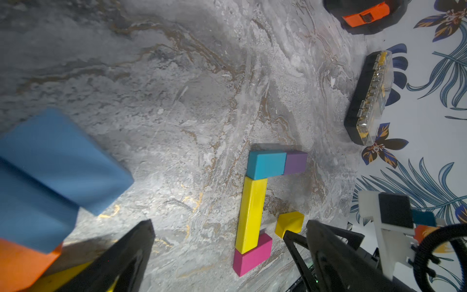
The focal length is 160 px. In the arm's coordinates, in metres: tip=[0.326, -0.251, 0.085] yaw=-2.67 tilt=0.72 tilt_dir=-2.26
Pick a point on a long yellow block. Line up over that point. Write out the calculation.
Long yellow block: pixel (253, 196)
Going straight down, the gripper lands at: (180, 184)
Error right in the image ≈ 0.082 m
Error up in the image ≈ -0.034 m
Image right, in the arm's axes = (cos(yaw), sin(yaw)) = (cos(-2.67), sin(-2.67)) = (-0.891, -0.454)
Image up, in the arm's axes = (-sin(yaw), cos(yaw)) = (0.454, -0.891)
Move = error right × image right + error up × image up = 0.082 × (-0.891, -0.454) + (-0.034) × (0.454, -0.891) = (-0.088, -0.007) m
Target = tip + move = (0.326, -0.251) + (-0.088, -0.007) = (0.238, -0.258) m
Distance to move = √((-0.088)² + (-0.007)²) = 0.088 m
Lined up before moving (within 0.02 m)? 0.088 ≥ 0.02, so no
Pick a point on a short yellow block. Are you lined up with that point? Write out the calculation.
Short yellow block: pixel (289, 220)
Going straight down, the gripper lands at: (180, 184)
Error right in the image ≈ 0.168 m
Error up in the image ≈ -0.105 m
Image right, in the arm's axes = (cos(yaw), sin(yaw)) = (cos(-2.67), sin(-2.67)) = (-0.891, -0.454)
Image up, in the arm's axes = (-sin(yaw), cos(yaw)) = (0.454, -0.891)
Move = error right × image right + error up × image up = 0.168 × (-0.891, -0.454) + (-0.105) × (0.454, -0.891) = (-0.197, 0.017) m
Target = tip + move = (0.326, -0.251) + (-0.197, 0.017) = (0.129, -0.234) m
Distance to move = √((-0.197)² + 0.017²) = 0.198 m
Lined up (within 0.02 m)? 0.198 ≥ 0.02, so no
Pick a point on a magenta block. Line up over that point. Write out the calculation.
Magenta block: pixel (247, 260)
Going straight down, the gripper lands at: (180, 184)
Error right in the image ≈ 0.075 m
Error up in the image ≈ -0.117 m
Image right, in the arm's axes = (cos(yaw), sin(yaw)) = (cos(-2.67), sin(-2.67)) = (-0.891, -0.454)
Image up, in the arm's axes = (-sin(yaw), cos(yaw)) = (0.454, -0.891)
Move = error right × image right + error up × image up = 0.075 × (-0.891, -0.454) + (-0.117) × (0.454, -0.891) = (-0.120, 0.070) m
Target = tip + move = (0.326, -0.251) + (-0.120, 0.070) = (0.206, -0.181) m
Distance to move = √((-0.120)² + 0.070²) = 0.139 m
Lined up before moving (within 0.02 m)? 0.139 ≥ 0.02, so no
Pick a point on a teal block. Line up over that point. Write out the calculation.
Teal block: pixel (266, 162)
Going straight down, the gripper lands at: (180, 184)
Error right in the image ≈ 0.103 m
Error up in the image ≈ 0.001 m
Image right, in the arm's axes = (cos(yaw), sin(yaw)) = (cos(-2.67), sin(-2.67)) = (-0.891, -0.454)
Image up, in the arm's axes = (-sin(yaw), cos(yaw)) = (0.454, -0.891)
Move = error right × image right + error up × image up = 0.103 × (-0.891, -0.454) + 0.001 × (0.454, -0.891) = (-0.091, -0.048) m
Target = tip + move = (0.326, -0.251) + (-0.091, -0.048) = (0.235, -0.299) m
Distance to move = √((-0.091)² + (-0.048)²) = 0.103 m
Lined up before moving (within 0.02 m)? 0.103 ≥ 0.02, so no
